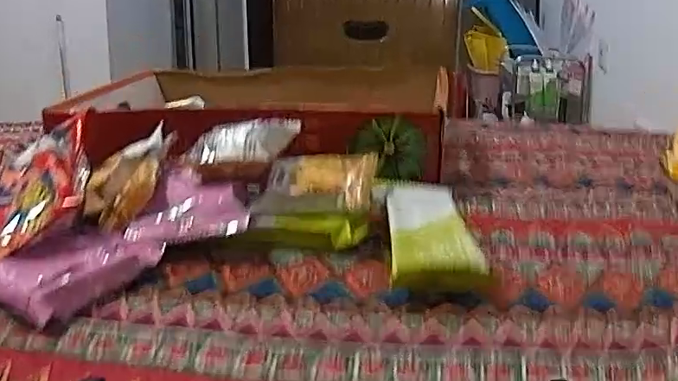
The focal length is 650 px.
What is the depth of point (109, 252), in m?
0.345
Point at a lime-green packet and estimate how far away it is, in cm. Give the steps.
Position in the image: (431, 244)
Opposite edges: (390, 241), (473, 235)
Size in the image = sqrt((473 - 390)^2 + (241 - 235)^2) = 83 px
Real size: about 4.6 cm
Depth = focal length * real size / size in the image = 650 * 4.6 / 83 = 36.0 cm
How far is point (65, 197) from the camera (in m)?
0.360
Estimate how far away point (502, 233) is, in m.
0.410
